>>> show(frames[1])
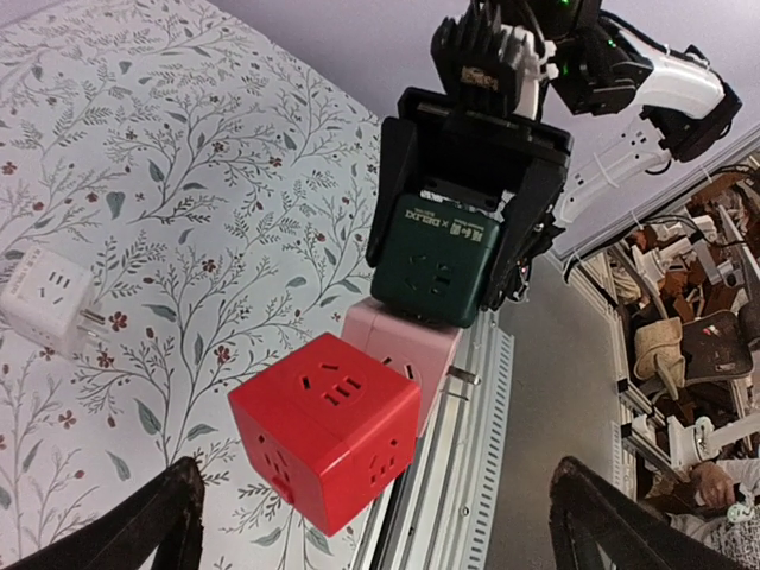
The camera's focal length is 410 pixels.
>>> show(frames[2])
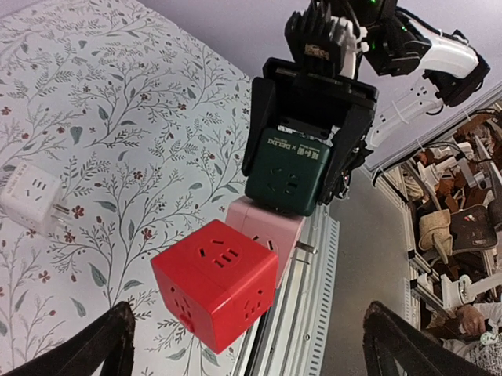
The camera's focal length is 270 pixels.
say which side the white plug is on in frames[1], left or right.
Left
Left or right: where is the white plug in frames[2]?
Left
